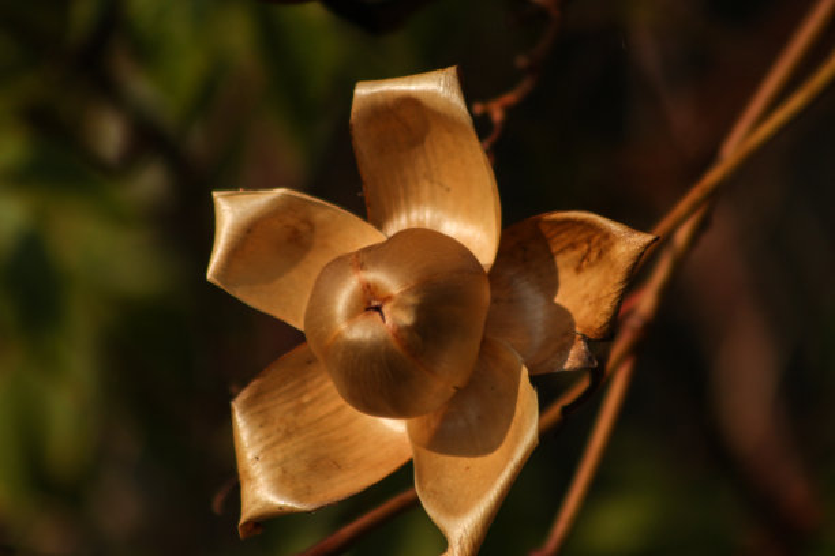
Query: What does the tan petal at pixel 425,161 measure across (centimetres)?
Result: 1.0 centimetres
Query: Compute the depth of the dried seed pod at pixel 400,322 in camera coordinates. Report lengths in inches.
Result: 4.6 inches
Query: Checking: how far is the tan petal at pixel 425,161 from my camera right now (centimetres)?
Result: 12.5 centimetres
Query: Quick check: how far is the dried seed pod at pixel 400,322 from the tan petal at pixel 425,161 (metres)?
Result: 0.016 metres
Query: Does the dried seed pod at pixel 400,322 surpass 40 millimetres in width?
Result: no
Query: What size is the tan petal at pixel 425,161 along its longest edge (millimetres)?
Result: 17 millimetres
